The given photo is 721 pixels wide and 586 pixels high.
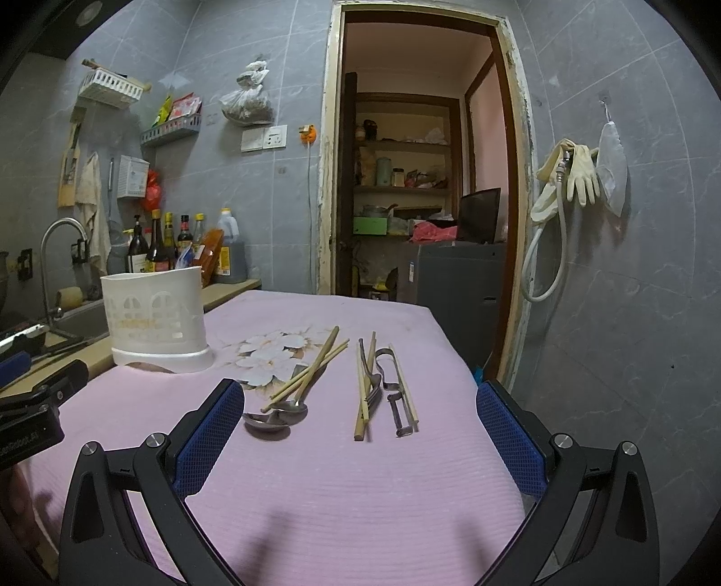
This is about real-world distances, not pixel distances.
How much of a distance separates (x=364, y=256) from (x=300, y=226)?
4.133 ft

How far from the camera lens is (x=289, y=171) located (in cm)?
83.1

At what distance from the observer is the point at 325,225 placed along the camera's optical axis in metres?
0.879

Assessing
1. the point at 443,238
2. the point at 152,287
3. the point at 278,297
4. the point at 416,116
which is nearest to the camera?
the point at 152,287

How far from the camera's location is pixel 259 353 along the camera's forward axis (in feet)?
1.188

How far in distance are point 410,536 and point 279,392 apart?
0.203m

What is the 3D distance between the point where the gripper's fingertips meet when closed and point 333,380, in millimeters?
196

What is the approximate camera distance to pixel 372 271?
2.138 m

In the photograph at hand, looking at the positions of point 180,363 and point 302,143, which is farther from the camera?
point 302,143

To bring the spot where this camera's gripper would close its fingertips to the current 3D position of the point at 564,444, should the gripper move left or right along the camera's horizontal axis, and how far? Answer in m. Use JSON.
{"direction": "right", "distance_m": 0.061}

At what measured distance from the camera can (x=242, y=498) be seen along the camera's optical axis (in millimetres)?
140

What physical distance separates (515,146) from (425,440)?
1.056 metres

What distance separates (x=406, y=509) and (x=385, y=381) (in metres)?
0.176

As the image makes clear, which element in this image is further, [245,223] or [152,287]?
[245,223]

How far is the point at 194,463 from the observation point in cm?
6.3

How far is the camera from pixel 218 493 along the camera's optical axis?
14.0cm

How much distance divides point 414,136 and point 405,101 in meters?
0.314

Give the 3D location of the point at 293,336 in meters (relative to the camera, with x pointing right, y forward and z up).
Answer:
(-0.101, 0.428, -0.057)

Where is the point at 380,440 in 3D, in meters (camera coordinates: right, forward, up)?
(0.019, 0.214, -0.118)

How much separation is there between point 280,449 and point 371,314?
1.256 feet

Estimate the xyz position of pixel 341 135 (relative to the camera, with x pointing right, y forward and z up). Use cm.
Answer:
(-5.9, 90.1, 61.4)

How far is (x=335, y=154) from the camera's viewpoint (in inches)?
33.52

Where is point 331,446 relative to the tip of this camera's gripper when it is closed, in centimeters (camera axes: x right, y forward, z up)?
(-2.3, 7.6, -8.2)

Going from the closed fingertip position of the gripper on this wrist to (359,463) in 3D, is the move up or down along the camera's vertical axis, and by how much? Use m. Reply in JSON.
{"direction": "down", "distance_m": 0.087}

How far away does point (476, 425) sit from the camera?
22.5 centimetres

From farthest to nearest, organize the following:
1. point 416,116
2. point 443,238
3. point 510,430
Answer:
point 416,116, point 443,238, point 510,430

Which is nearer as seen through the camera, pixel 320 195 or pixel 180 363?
pixel 180 363
